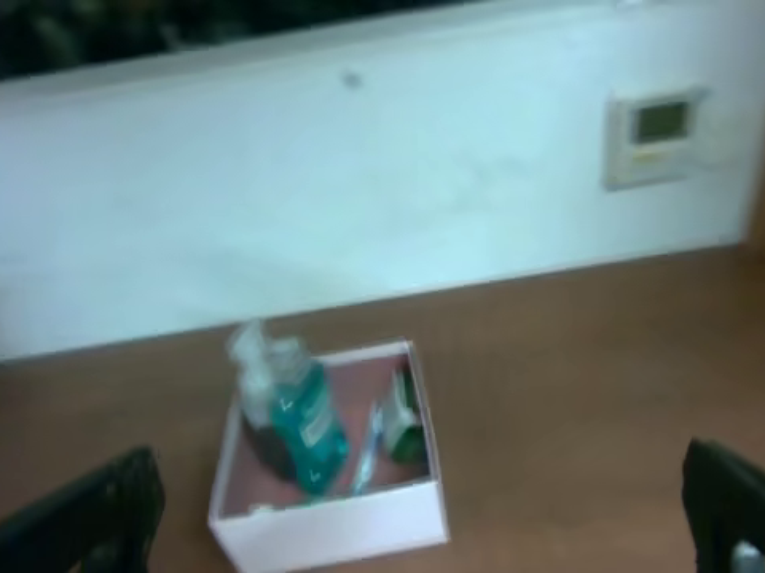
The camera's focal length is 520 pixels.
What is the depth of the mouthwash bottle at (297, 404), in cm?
50.3
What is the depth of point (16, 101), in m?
0.63
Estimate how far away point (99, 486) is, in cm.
7.8
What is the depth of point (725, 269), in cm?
77.7
